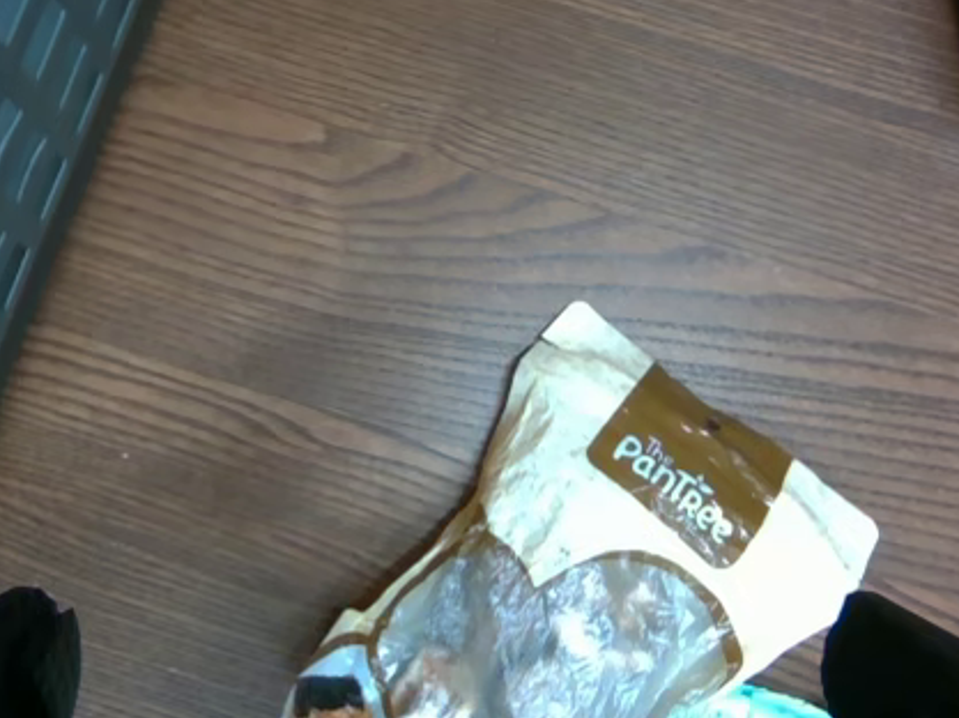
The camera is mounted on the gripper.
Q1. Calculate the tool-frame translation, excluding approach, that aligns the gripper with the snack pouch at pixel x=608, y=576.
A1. Right: 2.7 inches and down: 4.8 inches.

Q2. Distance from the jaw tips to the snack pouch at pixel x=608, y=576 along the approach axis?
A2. Approx. 5.9 inches.

